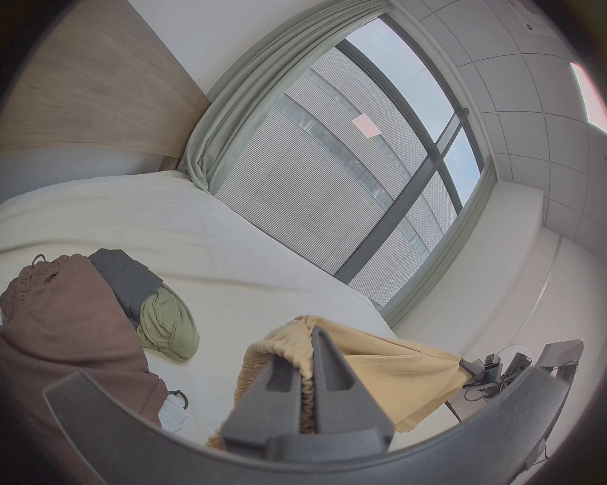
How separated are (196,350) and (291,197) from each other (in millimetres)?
1118

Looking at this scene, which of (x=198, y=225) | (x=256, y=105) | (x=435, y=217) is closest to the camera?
(x=198, y=225)

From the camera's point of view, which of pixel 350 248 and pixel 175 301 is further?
pixel 350 248

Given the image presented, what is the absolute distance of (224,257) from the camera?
0.539m

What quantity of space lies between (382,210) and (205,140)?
4.907 feet

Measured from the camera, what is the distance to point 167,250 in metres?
0.359

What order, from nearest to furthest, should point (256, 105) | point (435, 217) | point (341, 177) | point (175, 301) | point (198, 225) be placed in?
point (175, 301) < point (198, 225) < point (256, 105) < point (341, 177) < point (435, 217)

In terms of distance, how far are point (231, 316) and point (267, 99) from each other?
1.121m

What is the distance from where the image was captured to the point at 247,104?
29.97 inches

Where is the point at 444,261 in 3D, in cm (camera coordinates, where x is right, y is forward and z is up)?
(166.4, 155.4, -21.6)

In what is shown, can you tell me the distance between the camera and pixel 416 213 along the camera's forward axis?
1.424 meters

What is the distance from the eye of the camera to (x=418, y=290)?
5.284 ft

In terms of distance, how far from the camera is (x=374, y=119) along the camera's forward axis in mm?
1098

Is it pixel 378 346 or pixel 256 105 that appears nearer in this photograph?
pixel 378 346

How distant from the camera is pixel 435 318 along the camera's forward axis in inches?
57.10

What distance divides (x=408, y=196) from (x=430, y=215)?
1.392 feet

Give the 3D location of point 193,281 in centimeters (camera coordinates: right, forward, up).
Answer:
(-27.4, 35.5, -9.7)

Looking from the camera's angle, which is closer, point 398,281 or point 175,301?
point 175,301

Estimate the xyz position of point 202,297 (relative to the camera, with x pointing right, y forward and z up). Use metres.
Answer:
(-0.238, 0.339, -0.130)

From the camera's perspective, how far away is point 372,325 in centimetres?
97.0

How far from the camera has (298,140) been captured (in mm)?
1056

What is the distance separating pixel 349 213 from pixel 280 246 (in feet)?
2.202

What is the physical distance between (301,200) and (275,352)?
123.1 cm
